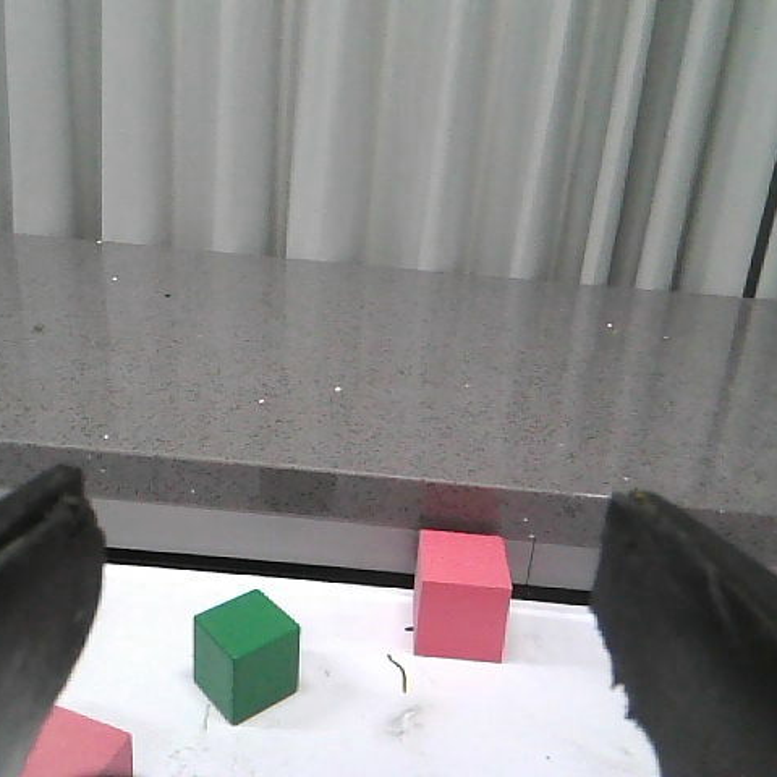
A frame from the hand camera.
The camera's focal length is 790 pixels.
[request] the green cube, width
[reply] 7.7 centimeters
